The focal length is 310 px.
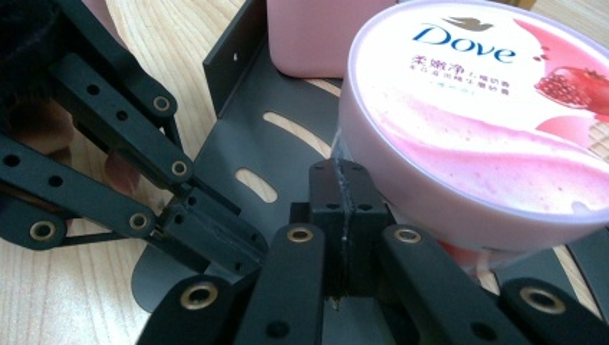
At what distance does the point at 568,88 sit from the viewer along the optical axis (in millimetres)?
95

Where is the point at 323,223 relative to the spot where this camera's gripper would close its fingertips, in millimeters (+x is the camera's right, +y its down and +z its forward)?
(-4, 4, -38)

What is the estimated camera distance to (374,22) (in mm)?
106

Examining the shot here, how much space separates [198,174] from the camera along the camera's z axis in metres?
0.153

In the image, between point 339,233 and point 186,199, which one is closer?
point 339,233

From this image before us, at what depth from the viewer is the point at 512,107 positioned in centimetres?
9.0

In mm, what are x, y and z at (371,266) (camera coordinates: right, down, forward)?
(17, 23, 76)

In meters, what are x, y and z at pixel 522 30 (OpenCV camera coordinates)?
(0.077, -0.050, 0.108)

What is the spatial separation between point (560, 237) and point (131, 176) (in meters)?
0.131

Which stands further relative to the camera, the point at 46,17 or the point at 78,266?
the point at 78,266

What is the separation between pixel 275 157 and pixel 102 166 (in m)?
0.086

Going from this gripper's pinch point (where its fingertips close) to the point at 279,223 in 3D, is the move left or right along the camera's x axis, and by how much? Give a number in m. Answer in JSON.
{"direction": "left", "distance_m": 0.020}

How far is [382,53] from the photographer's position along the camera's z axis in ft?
0.323

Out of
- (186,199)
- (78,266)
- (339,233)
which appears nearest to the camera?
(339,233)

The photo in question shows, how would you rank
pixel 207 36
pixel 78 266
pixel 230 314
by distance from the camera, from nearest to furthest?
pixel 230 314 < pixel 78 266 < pixel 207 36

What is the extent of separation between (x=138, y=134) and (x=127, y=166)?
0.021m

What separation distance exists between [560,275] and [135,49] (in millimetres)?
267

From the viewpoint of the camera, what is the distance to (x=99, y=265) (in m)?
0.129

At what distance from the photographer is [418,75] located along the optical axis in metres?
0.096

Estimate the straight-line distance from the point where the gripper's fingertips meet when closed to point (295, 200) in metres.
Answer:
0.039

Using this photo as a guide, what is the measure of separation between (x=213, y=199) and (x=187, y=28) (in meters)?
0.166

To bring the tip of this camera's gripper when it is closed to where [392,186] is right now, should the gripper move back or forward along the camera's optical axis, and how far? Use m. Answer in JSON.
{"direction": "back", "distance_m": 0.032}

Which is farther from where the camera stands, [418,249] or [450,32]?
[450,32]

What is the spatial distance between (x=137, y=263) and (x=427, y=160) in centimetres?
11.9

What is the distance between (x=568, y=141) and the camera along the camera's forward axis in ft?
0.277

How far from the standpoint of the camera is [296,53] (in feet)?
0.556

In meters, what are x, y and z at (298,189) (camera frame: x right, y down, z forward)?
(-0.002, 0.008, 0.152)
